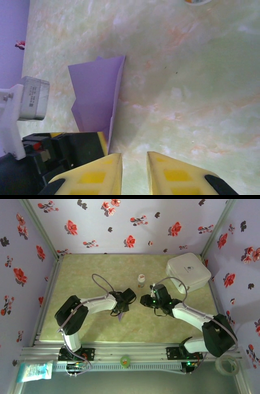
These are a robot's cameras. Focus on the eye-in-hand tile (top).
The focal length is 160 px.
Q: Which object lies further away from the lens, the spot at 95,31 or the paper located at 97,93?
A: The spot at 95,31.
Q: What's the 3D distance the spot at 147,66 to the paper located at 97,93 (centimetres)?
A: 9.0 cm.
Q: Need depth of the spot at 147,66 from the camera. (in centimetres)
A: 21.4 cm.
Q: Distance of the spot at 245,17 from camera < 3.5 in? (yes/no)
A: No.
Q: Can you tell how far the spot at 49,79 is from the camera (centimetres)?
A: 40.9 cm.
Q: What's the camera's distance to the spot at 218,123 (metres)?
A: 0.153 m.
